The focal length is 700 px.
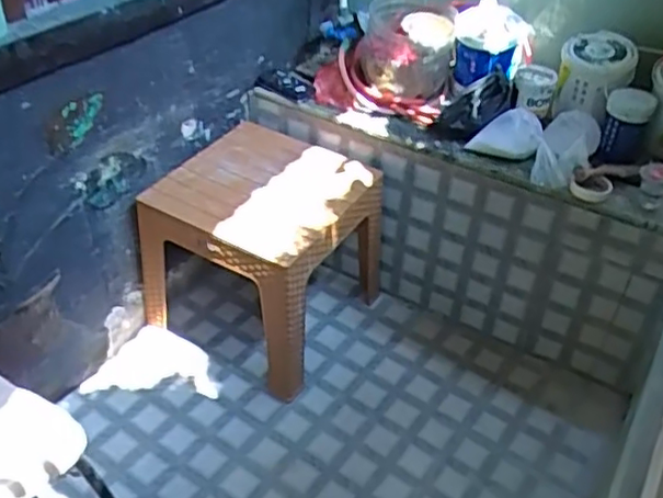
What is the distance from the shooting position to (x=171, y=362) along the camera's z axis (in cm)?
186.8

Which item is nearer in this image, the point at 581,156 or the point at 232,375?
the point at 581,156

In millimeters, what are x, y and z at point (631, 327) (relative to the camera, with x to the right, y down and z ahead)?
(755, 197, 1751)

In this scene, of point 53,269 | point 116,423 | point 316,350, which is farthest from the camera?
point 316,350

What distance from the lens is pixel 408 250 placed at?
2010mm

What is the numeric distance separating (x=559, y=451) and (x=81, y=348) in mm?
1214

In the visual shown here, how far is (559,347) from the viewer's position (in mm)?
1922

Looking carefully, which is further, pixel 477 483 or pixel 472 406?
pixel 472 406

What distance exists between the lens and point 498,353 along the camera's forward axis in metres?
2.023

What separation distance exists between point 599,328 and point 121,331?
1.268 m

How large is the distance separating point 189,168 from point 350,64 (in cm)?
49.6

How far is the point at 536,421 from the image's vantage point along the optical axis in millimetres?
1782

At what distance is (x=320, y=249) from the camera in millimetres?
1646

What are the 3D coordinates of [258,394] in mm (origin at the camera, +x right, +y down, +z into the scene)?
(-194, 383, 1842)

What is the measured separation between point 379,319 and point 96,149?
95.6 cm

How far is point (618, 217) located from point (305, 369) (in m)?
0.880

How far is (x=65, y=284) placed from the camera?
162.0 centimetres

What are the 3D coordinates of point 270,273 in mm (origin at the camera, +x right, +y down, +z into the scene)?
(-140, 56, 1603)

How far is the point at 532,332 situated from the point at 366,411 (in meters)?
0.513

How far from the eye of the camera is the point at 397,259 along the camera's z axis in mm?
2050

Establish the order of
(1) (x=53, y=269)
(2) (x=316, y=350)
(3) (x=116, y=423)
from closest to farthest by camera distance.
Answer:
(1) (x=53, y=269), (3) (x=116, y=423), (2) (x=316, y=350)

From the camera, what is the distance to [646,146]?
1625 mm

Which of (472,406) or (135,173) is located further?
(472,406)
